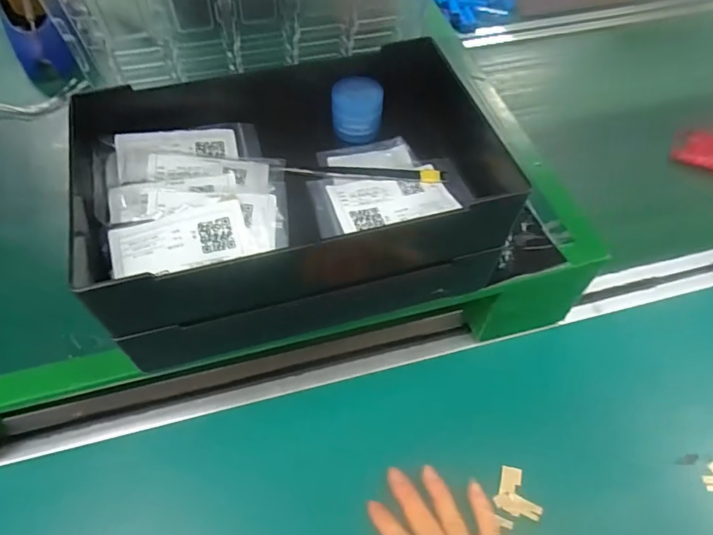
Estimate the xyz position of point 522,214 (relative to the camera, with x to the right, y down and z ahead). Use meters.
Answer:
(0.139, -0.044, 0.428)

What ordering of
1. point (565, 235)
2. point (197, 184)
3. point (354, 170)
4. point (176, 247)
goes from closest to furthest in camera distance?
point (176, 247)
point (197, 184)
point (354, 170)
point (565, 235)

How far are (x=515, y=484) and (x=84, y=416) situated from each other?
36.5 cm

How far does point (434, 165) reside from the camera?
1.217 ft

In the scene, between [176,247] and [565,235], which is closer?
[176,247]

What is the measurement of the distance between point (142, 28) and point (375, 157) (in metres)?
0.177

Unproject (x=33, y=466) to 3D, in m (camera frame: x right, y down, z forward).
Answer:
(-0.257, 0.159, 0.389)

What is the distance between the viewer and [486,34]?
0.776 metres

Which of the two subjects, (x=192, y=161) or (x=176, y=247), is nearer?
(x=176, y=247)

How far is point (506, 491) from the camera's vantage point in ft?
1.327

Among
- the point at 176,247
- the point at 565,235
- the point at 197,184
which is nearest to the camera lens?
the point at 176,247

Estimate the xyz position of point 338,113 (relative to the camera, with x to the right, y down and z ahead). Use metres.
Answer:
(-0.014, -0.112, 0.371)

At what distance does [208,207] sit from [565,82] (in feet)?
2.005

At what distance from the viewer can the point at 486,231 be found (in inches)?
13.36

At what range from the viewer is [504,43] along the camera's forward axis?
2.524 feet

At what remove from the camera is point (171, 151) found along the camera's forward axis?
0.346 m

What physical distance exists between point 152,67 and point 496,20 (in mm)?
600

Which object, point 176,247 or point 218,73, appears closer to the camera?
point 176,247

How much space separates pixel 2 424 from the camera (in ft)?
1.361

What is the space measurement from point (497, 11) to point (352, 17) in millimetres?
509

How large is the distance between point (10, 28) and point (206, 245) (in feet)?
1.237

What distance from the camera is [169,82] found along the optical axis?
0.388m

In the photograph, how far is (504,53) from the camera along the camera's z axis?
0.762 m
